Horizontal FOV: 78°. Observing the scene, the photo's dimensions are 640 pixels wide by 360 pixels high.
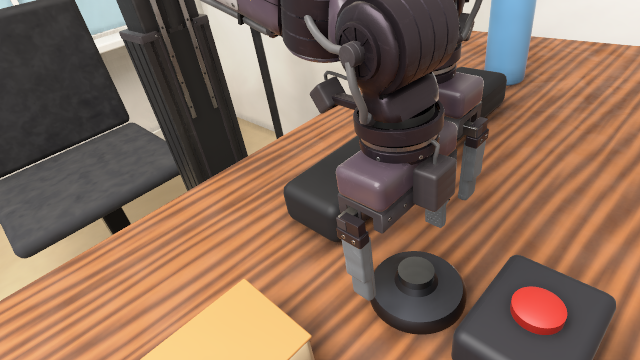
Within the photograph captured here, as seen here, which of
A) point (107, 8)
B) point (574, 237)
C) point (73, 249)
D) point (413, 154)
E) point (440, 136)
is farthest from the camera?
point (107, 8)

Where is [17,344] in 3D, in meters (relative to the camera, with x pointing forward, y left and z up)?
(0.438, 0.337, -0.183)

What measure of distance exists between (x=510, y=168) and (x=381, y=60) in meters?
0.40

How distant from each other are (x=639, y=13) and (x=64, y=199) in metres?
1.58

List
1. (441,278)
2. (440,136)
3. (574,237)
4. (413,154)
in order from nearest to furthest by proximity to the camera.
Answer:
(413,154)
(440,136)
(441,278)
(574,237)

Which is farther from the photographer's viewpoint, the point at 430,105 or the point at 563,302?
the point at 563,302

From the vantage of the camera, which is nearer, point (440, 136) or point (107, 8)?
point (440, 136)

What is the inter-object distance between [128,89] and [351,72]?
236.3cm

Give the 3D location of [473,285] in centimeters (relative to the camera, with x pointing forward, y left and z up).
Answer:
(41.5, -16.2, -11.1)

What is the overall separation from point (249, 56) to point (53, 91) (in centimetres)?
103.2

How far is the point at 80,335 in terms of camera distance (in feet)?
1.43

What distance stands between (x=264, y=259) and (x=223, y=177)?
0.22 m

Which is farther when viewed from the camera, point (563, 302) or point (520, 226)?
point (520, 226)

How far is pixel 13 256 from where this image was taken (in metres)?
1.76

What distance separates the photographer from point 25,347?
1.422 ft

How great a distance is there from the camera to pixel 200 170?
1003 millimetres

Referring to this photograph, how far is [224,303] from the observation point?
376 mm

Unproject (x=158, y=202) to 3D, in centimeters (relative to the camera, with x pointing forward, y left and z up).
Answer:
(194.0, 79.5, -11.1)

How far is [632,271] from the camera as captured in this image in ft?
1.32

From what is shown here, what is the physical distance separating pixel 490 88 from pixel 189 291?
55.8 centimetres

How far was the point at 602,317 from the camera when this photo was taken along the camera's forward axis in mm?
315

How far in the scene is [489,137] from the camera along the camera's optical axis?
0.64m

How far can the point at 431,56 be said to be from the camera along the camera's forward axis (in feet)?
0.84
